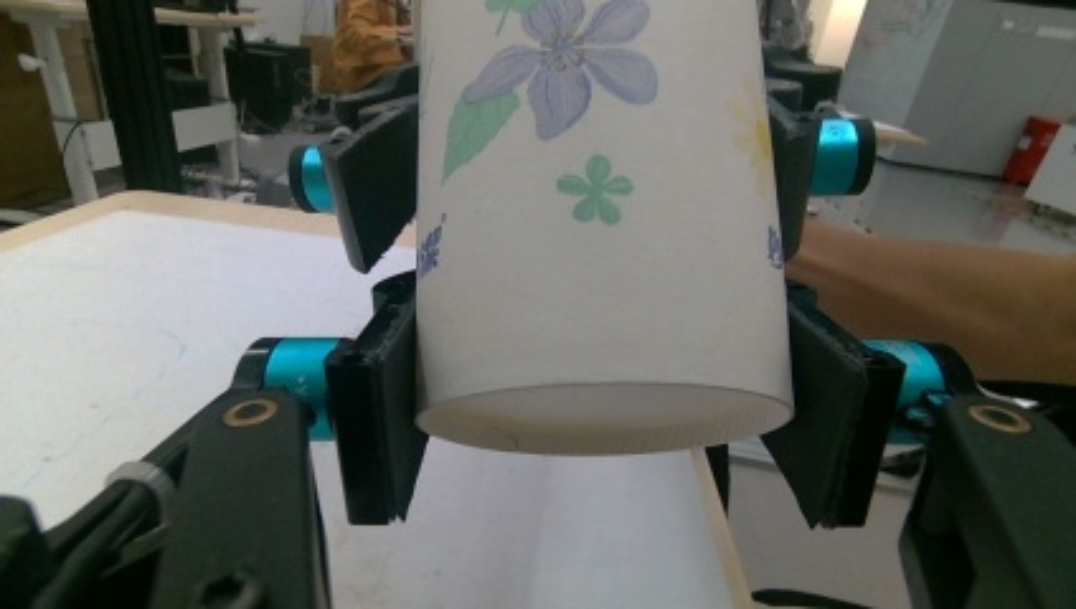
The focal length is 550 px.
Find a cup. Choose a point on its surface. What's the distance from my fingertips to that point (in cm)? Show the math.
Where the fingertips would meet: pixel (588, 335), depth ≈ 11.2 cm
Cup: pixel (597, 255), depth ≈ 7.0 cm
Ahead = object depth - fingertip depth = 7.0 - 11.2 = -4.2 cm
Right of the fingertips ≈ -0.3 cm
Down from the fingertips ≈ -1.3 cm
Distance = √(ahead² + right² + down²) = √((-4.2)² + (-0.3)² + (-1.3)²) = 4.4 cm
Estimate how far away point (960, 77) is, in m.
4.416
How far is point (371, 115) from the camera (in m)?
0.131
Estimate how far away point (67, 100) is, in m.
1.649
